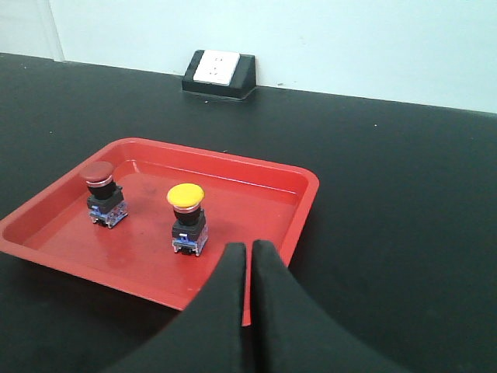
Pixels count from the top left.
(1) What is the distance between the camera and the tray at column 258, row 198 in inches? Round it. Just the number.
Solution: 21
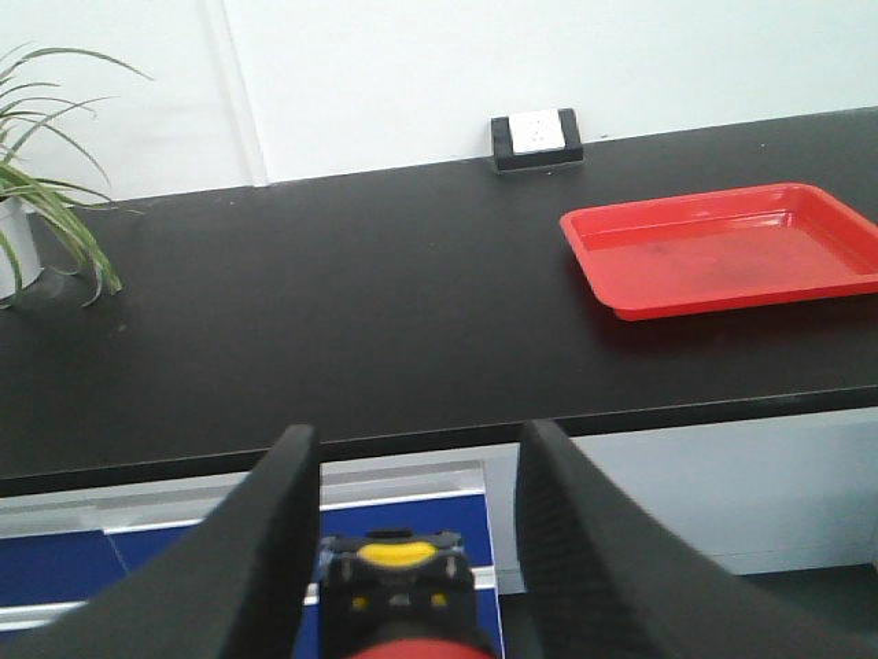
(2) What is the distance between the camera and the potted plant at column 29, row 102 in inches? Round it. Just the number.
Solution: 47
